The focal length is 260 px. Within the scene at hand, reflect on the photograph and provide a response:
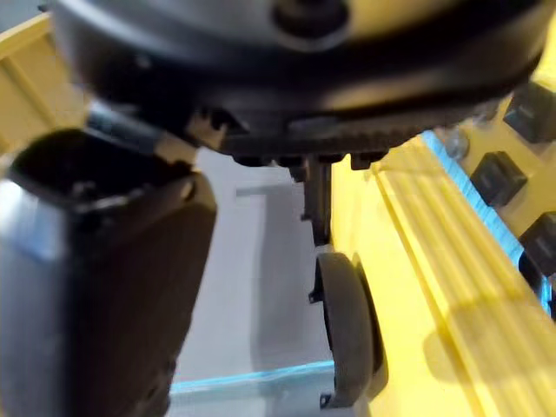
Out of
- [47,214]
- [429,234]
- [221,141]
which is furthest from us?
[429,234]

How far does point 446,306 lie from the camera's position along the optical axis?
130 millimetres

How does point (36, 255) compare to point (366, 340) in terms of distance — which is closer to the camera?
point (36, 255)

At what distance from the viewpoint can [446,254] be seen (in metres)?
0.144

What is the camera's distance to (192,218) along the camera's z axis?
0.066m

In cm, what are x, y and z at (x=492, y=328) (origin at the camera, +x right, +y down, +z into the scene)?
(9.4, 5.2, 11.7)

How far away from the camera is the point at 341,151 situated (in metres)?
0.075

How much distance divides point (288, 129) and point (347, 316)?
0.208m

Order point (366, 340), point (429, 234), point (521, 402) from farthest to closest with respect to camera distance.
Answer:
1. point (366, 340)
2. point (429, 234)
3. point (521, 402)

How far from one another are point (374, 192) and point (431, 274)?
0.254 ft

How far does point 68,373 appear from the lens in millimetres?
52

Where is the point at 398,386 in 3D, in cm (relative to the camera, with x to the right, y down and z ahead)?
(8.6, 12.9, 19.7)

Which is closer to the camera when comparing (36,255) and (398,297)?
(36,255)

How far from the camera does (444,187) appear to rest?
6.71 inches

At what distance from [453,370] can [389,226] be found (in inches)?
3.48

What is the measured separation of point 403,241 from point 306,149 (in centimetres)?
12.2

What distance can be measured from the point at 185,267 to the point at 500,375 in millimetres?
135

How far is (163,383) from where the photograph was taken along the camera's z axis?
0.272 feet

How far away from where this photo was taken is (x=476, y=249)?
14.1 cm

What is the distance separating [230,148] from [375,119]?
3.7cm

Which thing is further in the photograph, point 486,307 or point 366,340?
point 366,340

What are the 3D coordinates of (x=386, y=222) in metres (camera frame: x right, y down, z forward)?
(0.073, 0.007, 0.187)

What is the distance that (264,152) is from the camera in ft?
0.237
